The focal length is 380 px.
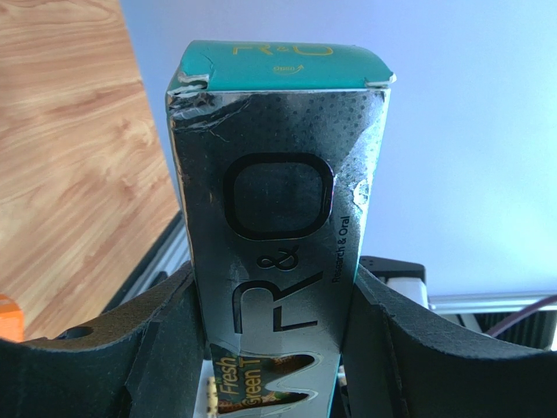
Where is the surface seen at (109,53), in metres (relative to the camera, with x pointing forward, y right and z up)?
(0.574, -0.259, 0.239)

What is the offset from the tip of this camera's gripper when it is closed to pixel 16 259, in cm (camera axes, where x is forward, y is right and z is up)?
(23.2, -26.8, -3.1)

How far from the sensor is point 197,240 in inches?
3.69

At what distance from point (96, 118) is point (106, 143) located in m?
0.04

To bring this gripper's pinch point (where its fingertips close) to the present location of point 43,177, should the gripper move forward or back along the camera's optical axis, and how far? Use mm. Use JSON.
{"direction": "forward", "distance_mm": 276}

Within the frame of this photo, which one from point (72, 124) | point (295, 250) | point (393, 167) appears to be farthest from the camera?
point (393, 167)

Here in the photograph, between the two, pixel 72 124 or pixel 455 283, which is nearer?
pixel 72 124

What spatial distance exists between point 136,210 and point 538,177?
29.37 inches

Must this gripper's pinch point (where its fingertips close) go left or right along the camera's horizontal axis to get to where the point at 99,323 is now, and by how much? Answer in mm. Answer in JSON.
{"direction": "left", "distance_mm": 35}

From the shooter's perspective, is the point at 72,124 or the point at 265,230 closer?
the point at 265,230

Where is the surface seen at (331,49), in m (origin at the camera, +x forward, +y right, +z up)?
(0.083, 0.012, 0.035)

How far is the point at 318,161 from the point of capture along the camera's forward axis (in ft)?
0.28

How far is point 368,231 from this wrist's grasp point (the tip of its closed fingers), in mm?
699

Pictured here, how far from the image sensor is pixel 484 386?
0.05 meters

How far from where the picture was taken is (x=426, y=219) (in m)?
0.79

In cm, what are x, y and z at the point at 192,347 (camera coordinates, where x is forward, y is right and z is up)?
(10.7, -2.5, -4.0)

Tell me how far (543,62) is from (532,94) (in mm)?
52

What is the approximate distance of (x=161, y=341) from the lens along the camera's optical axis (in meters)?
0.08

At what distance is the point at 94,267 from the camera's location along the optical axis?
50.1 centimetres

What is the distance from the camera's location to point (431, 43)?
2.092 ft

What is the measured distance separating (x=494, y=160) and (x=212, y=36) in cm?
57.0

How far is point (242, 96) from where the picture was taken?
7.5 centimetres

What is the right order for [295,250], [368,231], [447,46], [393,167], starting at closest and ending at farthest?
[295,250], [447,46], [393,167], [368,231]

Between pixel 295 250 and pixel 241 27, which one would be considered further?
pixel 241 27

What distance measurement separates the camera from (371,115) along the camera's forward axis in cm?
7.9

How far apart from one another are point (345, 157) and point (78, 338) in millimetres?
64

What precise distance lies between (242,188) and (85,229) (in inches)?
18.59
